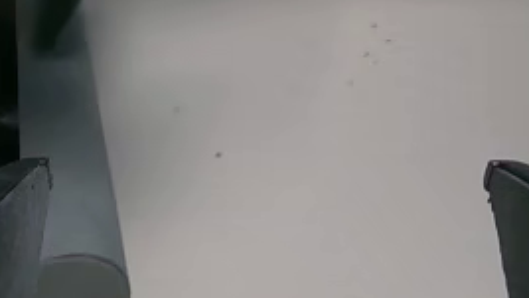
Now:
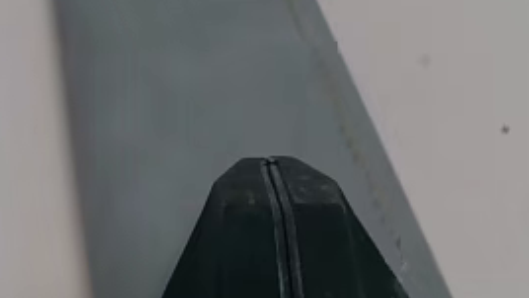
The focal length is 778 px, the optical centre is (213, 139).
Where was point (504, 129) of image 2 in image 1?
[218, 154]
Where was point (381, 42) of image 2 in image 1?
[152, 99]
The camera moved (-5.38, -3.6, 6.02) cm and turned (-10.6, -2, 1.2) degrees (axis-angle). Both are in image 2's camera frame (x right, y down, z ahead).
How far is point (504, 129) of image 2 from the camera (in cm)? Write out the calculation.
Match in image 1: (218, 154)
Lens distortion: small
Without the rotation = (218, 154) rotated by (10.6, 2, -1.2) degrees = (244, 8)
Shift in x = 244 - 504 = -260 px
Pixels from centre = 244 - 213 = 31 px
Depth = (focal length * move right - pixels from centre * move ahead) / shift = (778 * (-5.38) - 31 * 6.02) / (-260) = (-4185.64 - 186.62) / (-260) = -4372.26 / (-260) = 16.8 cm
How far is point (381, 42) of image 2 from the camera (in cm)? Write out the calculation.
Match in image 1: (152, 99)
Lens distortion: small
Without the rotation = (152, 99) rotated by (10.6, 2, -1.2) degrees = (176, -47)
Shift in x = 176 - 381 = -205 px
Pixels from centre = 176 - 213 = -37 px
Depth = (focal length * move right - pixels from centre * move ahead) / shift = (778 * (-5.38) - (-37) * 6.02) / (-205) = (-4185.64 - (-222.74)) / (-205) = -3962.9 / (-205) = 19.3 cm
